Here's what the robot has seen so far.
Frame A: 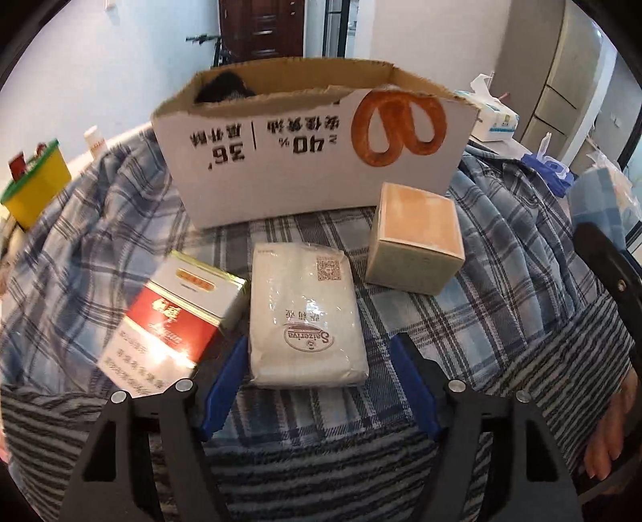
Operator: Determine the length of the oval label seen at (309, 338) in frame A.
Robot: 2.3 cm
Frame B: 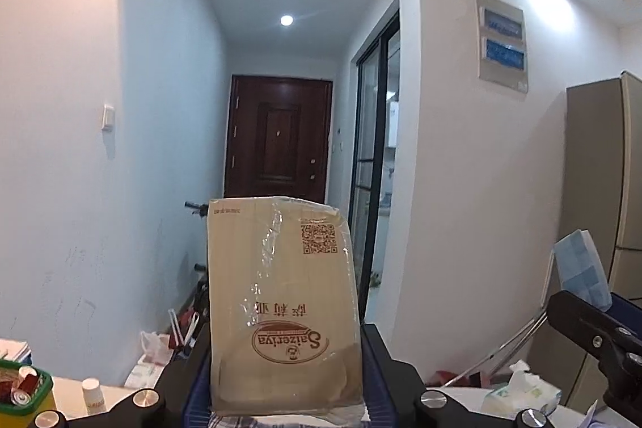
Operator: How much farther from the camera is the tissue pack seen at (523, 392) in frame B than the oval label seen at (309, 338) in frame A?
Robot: 31.9 cm
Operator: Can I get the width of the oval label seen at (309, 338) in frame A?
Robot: 1.3 cm
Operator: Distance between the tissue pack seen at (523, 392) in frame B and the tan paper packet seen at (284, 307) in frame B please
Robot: 54.1 cm
